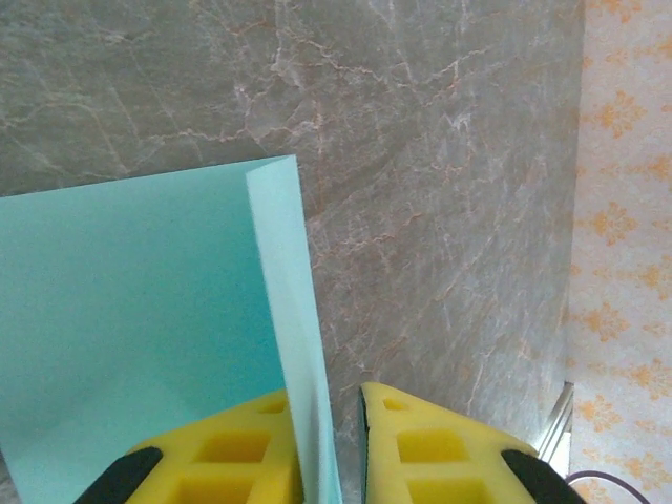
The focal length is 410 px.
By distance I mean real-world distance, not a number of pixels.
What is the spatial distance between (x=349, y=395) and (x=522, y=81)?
28.4 cm

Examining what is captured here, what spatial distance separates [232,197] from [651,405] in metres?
0.687

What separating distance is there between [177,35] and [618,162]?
23.79 inches

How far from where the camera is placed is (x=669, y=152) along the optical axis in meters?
0.505

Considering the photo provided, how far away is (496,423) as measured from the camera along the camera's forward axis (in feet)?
1.127

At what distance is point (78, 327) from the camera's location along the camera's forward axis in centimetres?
9.1

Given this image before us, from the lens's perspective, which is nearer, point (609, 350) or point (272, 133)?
point (272, 133)

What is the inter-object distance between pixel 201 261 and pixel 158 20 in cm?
6.2

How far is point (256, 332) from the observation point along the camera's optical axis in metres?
0.125

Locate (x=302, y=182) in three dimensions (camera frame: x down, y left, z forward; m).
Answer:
(-0.025, 0.010, 0.146)

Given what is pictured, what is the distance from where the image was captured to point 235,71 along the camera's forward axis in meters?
0.121

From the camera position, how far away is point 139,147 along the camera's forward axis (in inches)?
4.00

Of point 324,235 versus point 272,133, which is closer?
point 272,133

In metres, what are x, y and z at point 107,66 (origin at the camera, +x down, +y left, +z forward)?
(-0.043, 0.051, 0.094)

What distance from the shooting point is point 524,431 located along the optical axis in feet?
1.372

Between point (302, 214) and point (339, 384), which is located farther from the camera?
point (339, 384)

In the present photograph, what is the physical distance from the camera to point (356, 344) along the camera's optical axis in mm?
179
